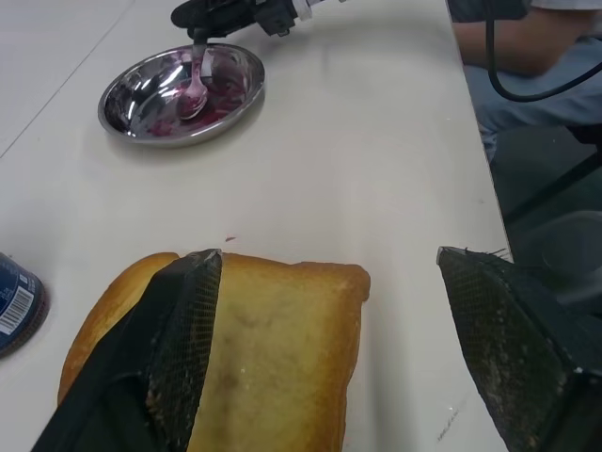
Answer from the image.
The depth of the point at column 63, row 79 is 0.39 m.
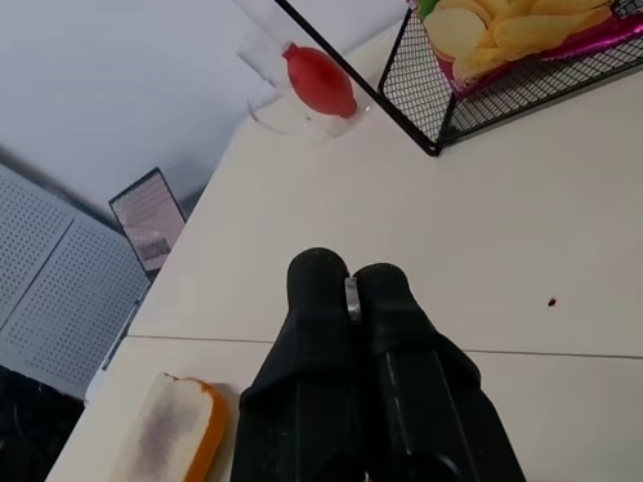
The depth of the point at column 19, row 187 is 1.40 m.
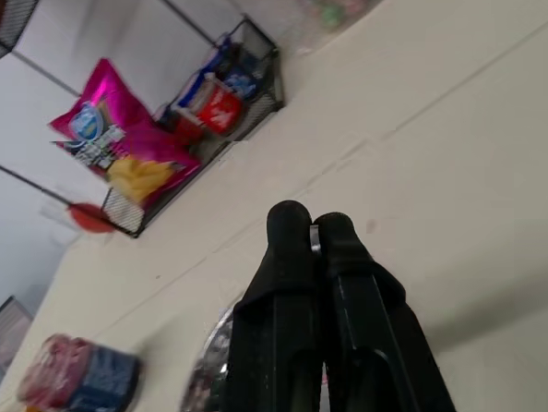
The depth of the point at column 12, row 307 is 1.07 m.
